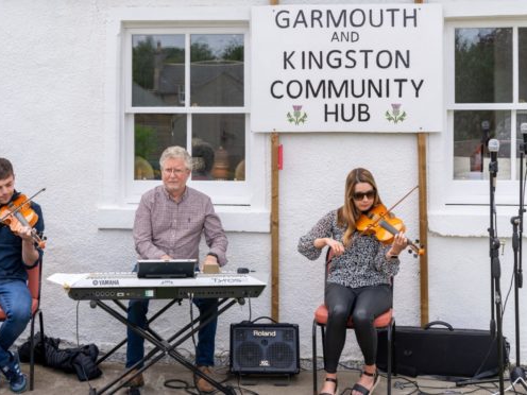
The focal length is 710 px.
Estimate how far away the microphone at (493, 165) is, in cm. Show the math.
Opposite edges: (493, 138), (493, 187)
True size parallel to the image plane ≈ 25.6 cm
Size in the image = 187 - 138 = 49 px
Distance from the camera = focal length × true size / size in the image = 710 × 25.6 / 49 = 370.9 cm
